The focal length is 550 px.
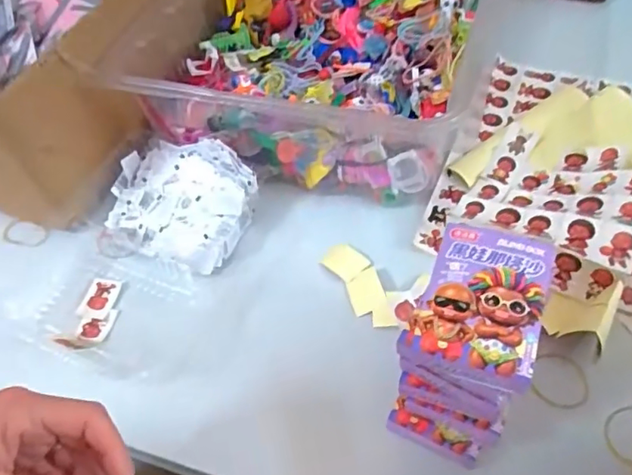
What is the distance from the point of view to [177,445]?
0.419 metres

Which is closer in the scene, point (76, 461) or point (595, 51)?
point (76, 461)

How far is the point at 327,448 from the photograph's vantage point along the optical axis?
0.410 meters

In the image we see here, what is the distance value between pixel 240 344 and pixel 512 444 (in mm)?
229

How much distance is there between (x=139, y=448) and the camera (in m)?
0.418

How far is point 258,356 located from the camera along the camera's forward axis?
0.465 meters

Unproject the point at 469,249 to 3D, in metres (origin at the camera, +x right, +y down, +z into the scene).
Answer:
(0.094, 0.007, 0.335)

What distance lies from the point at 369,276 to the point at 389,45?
0.287m

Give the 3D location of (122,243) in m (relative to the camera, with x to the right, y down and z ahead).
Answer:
(-0.191, 0.006, 0.536)

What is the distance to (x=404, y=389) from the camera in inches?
14.63

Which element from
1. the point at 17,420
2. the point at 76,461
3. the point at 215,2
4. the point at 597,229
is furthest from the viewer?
the point at 215,2

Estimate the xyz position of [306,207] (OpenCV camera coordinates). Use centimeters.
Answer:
(-1.0, -3.0, 55.1)

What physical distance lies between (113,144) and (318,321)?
0.275 meters

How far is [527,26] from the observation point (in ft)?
2.186

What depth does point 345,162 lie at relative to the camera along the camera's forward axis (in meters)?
0.508

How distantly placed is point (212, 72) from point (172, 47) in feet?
0.156

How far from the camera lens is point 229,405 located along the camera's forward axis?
44.1 cm

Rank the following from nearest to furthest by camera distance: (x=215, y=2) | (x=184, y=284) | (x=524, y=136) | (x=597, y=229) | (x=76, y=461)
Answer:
(x=76, y=461), (x=597, y=229), (x=184, y=284), (x=524, y=136), (x=215, y=2)

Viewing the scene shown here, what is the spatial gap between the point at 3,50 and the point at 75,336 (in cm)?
32.6

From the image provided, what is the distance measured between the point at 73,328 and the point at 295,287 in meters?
0.201

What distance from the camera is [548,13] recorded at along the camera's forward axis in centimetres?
67.8

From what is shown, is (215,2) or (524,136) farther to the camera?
(215,2)

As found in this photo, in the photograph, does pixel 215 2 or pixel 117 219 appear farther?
pixel 215 2
